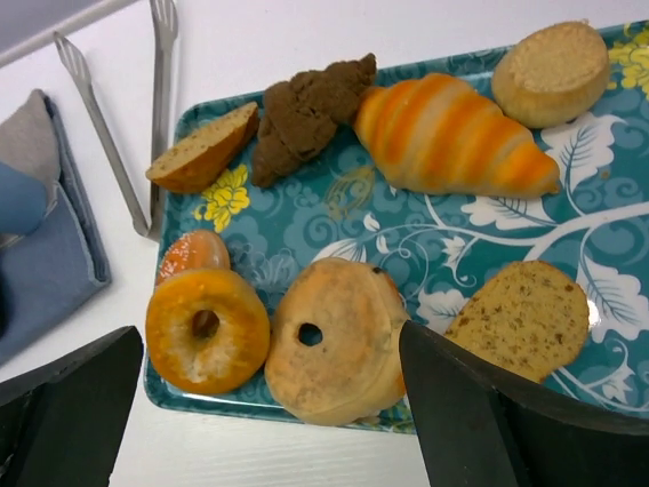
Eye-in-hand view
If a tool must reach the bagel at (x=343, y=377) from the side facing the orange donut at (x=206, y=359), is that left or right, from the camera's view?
Left

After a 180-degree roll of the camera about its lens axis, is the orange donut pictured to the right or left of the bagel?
Right

